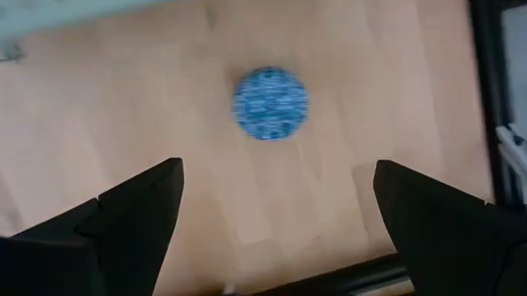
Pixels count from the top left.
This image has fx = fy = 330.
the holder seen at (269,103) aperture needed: 6 centimeters
